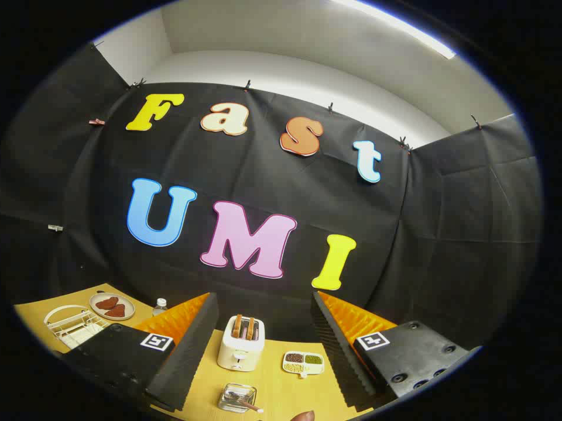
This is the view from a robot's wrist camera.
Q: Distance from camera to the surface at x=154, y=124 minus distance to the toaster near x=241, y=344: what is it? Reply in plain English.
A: 333 mm more distance.
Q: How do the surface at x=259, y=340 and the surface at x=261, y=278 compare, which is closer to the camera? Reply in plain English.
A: The surface at x=259, y=340 is in front.
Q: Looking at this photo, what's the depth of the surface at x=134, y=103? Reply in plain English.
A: Looks like 694 mm.
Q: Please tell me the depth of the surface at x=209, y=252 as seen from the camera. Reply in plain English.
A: It's roughly 697 mm from the lens.
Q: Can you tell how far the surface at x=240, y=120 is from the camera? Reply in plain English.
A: 800 mm from the camera.
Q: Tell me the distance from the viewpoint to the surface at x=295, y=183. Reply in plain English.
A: About 802 mm.
